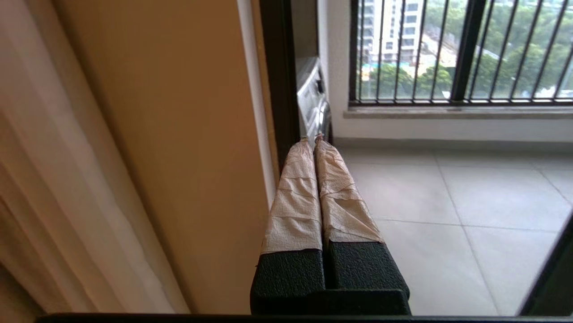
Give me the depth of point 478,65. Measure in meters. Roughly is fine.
2.0 m
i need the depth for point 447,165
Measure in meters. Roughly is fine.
2.0 m
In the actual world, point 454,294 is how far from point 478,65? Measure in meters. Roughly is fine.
1.6 m
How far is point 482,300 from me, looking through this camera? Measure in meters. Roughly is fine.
1.2 m
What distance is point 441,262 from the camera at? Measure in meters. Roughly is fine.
1.4 m
